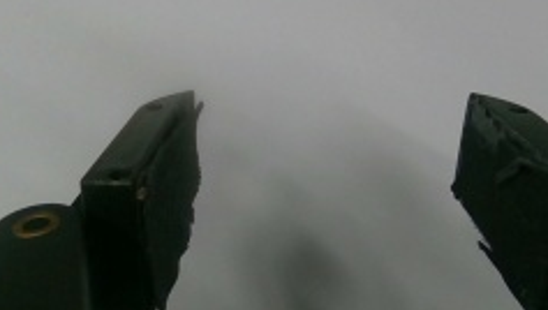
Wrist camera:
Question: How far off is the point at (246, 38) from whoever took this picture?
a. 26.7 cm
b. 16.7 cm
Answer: b

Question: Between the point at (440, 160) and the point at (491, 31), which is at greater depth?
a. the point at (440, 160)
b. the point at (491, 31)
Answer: b

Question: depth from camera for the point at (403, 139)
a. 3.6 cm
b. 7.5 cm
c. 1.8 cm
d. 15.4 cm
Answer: d

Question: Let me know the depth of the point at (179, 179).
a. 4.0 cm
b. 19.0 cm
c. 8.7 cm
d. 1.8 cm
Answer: c

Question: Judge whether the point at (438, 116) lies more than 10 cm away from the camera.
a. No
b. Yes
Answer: b

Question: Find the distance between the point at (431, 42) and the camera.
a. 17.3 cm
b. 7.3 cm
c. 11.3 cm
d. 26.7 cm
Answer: a

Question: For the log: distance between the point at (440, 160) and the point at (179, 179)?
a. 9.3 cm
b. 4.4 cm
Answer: a

